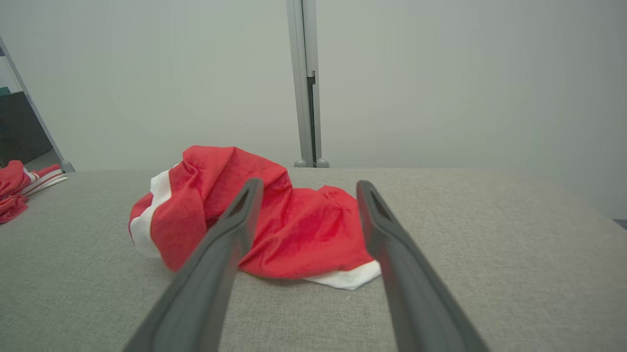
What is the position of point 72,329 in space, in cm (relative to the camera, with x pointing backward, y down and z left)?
(-19.0, 13.5, 20.6)

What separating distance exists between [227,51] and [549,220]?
2.370ft

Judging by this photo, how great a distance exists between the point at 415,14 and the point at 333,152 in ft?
1.29

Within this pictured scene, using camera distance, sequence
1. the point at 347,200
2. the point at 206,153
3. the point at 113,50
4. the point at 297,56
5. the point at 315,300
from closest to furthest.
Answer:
1. the point at 315,300
2. the point at 206,153
3. the point at 347,200
4. the point at 297,56
5. the point at 113,50

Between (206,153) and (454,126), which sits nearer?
(206,153)

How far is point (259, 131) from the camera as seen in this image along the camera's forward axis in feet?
2.35

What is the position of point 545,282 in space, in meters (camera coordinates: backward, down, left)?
(-0.201, 0.098, -0.208)

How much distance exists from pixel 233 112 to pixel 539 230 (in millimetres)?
700

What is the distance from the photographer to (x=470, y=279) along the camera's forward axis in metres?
0.21

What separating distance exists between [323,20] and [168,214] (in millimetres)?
566

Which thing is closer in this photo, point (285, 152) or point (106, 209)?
point (106, 209)

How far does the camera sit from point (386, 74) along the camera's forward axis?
0.60m

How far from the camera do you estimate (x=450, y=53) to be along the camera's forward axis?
0.55 m

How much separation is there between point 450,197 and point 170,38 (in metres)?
0.76

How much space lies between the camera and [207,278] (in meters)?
0.06

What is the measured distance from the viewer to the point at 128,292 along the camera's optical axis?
8.59 inches

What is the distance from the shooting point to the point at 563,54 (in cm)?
51.2

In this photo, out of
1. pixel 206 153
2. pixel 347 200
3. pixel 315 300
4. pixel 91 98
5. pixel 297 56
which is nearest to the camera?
pixel 315 300

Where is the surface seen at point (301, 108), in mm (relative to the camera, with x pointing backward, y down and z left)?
(-671, -181, 29)

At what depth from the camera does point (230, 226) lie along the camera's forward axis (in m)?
0.08

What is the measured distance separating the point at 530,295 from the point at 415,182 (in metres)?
0.20

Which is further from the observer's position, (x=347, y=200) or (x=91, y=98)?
(x=91, y=98)

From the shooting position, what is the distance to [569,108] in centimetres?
56.0
